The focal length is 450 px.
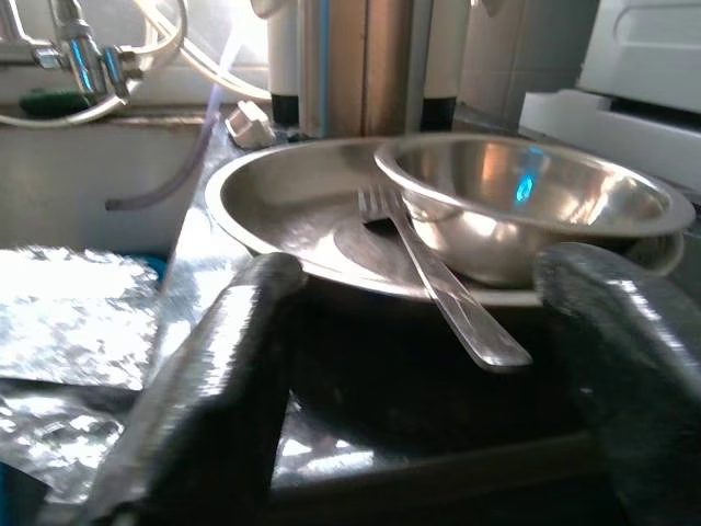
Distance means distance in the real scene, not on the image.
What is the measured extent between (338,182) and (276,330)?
190mm

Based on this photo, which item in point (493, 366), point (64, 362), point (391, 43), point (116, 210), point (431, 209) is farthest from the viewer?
point (116, 210)

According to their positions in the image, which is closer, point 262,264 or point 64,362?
point 262,264

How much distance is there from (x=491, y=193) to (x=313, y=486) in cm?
16.1

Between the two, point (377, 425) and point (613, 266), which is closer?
point (613, 266)

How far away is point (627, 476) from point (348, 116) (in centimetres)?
32.6

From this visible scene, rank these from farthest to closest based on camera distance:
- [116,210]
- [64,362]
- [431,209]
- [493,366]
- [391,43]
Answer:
[116,210] → [391,43] → [431,209] → [64,362] → [493,366]

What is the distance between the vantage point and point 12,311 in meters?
0.137

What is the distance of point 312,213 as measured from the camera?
229 mm

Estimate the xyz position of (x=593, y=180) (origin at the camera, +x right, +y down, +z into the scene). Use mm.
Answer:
(112, -31, 195)

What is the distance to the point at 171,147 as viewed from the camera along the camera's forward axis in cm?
51.2

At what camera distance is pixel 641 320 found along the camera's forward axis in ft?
0.208

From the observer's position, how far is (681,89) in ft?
1.158

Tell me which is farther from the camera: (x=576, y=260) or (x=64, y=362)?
(x=64, y=362)

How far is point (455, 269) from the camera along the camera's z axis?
0.582ft

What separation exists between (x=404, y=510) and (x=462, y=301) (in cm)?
5.6

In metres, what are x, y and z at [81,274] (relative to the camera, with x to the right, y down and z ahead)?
(-0.090, 0.009, 0.146)

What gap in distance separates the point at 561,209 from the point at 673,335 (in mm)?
152

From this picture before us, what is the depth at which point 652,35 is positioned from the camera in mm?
375

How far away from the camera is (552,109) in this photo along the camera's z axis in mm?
476

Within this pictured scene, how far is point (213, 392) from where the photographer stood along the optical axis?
0.057 metres

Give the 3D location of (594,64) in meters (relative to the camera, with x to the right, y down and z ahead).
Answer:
(0.248, -0.185, 0.431)

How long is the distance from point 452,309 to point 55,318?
4.73 inches
